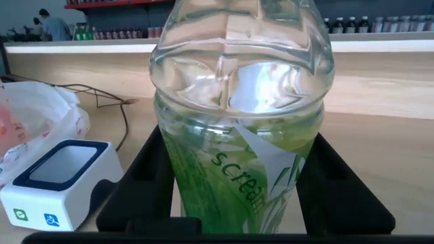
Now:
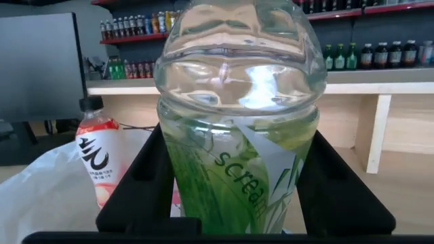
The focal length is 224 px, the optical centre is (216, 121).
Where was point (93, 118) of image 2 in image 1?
out of view
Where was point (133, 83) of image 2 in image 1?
[53, 43]
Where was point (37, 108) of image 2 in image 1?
out of view
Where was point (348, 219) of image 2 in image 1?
on the gripper
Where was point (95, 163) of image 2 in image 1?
out of view
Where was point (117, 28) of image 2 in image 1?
out of view
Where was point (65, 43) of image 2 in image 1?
out of view
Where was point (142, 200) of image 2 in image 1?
on the gripper
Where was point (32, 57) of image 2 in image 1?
out of view
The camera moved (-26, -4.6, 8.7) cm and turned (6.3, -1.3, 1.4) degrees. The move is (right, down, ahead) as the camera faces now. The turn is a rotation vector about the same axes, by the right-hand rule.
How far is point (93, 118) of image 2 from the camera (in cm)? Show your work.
Match in image 1: out of view, so can't triangulate
Estimated depth ≈ 30.5 cm
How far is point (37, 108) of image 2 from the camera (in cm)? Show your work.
Match in image 1: out of view, so can't triangulate
Estimated depth ≈ 60.4 cm
